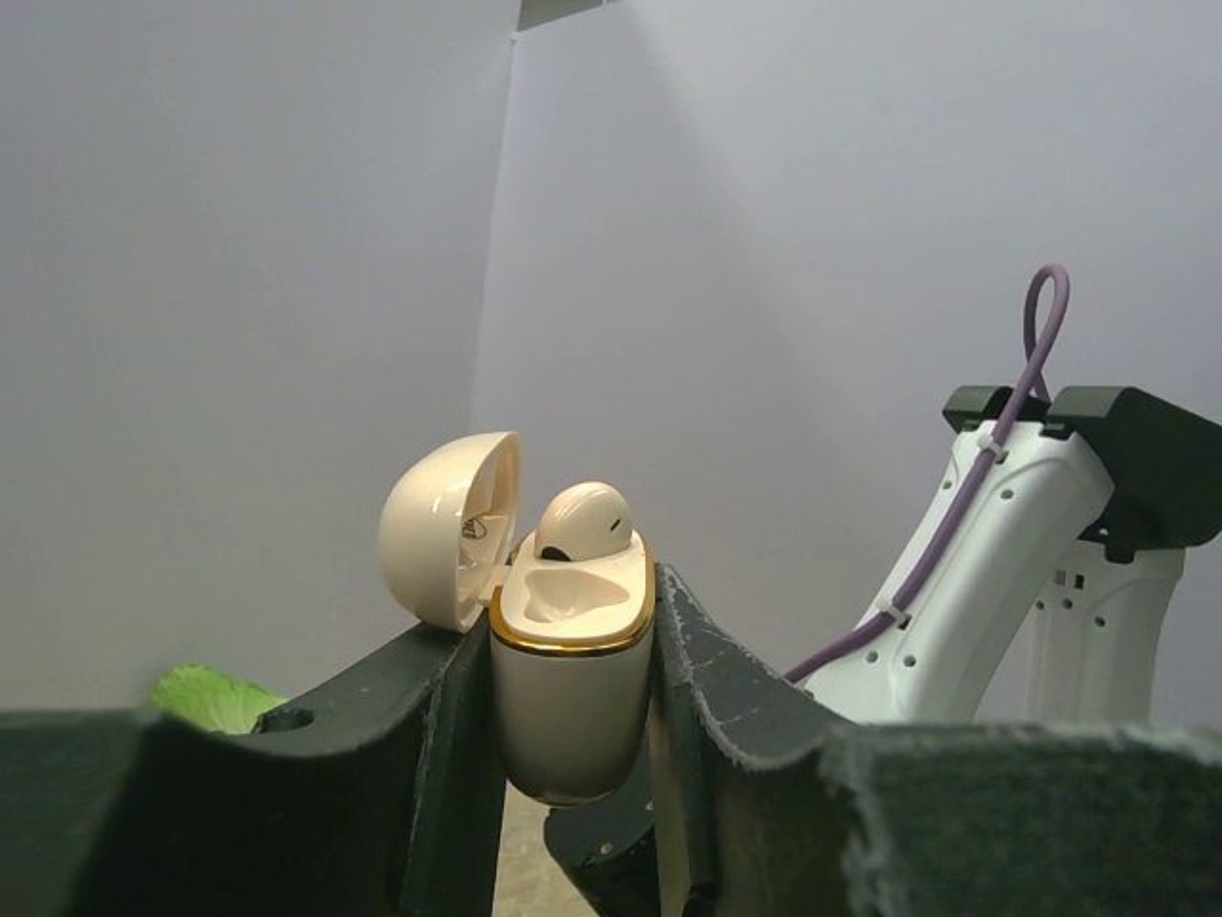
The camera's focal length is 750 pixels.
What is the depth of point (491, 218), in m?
1.056
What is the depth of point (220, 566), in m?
0.773
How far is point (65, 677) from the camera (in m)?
0.661
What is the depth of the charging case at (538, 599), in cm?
11.0
